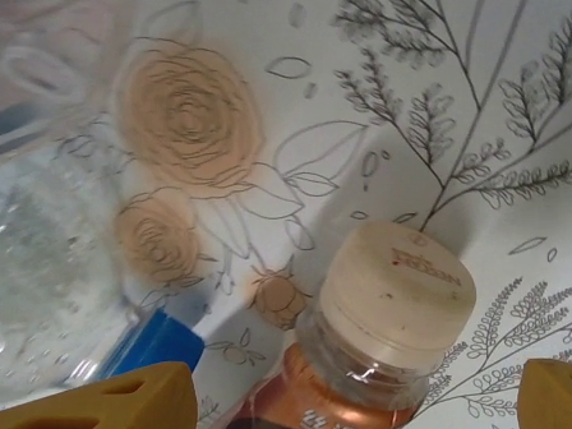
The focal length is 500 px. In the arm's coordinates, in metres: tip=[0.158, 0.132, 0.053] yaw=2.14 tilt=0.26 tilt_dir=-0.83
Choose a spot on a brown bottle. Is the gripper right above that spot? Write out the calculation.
Brown bottle: at (386, 296)
Going straight down, the gripper lands at: (370, 349)
Offset right in the picture ≈ 0.003 m
Offset up in the picture ≈ 0.011 m
Picture right, in the arm's axes = (cos(yaw), sin(yaw)) = (cos(2.14), sin(2.14)) = (-0.539, 0.842)
Picture up, in the arm's axes = (-sin(yaw), cos(yaw)) = (-0.842, -0.539)
Move = offset right · picture right + offset up · picture up = 0.003 · (-0.539, 0.842) + 0.011 · (-0.842, -0.539) = (-0.011, -0.003) m
New position = tip + move = (0.158, 0.132) + (-0.011, -0.003) = (0.147, 0.129) m
Distance to move = √((-0.011)² + (-0.003)²) = 0.011 m
Lined up (within 0.02 m)? 0.011 < 0.02, so yes
